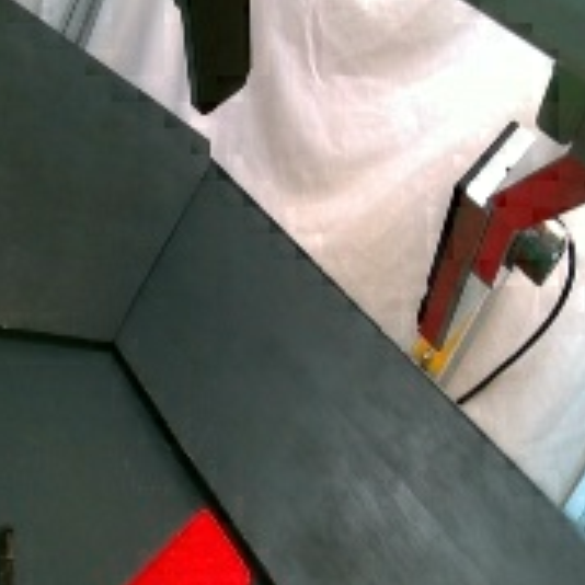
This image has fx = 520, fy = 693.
From the viewpoint of this photo, point column 77, row 540 is 0.300 m away.
In terms of distance to the camera, between point column 60, row 290 and point column 133, row 261 the larger belongs to point column 133, row 261.
In this photo, of point column 106, row 320 and point column 172, row 514, the more distant one is point column 106, row 320.
